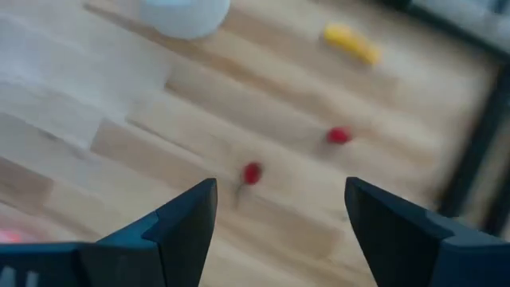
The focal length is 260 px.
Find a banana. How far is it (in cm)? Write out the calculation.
Position in the image: (350, 42)
Endpoints: (325, 28), (380, 57)
Size in pixels = √((380 - 325)² + (57 - 28)²) = 62 px
Physical size ≈ 7.2 cm
Distance = focal length · physical size / size in pixels = 260 · 7.2 / 62 = 30.2 cm
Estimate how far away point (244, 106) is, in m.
0.289
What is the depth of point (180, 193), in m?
0.285
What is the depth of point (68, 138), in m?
0.274
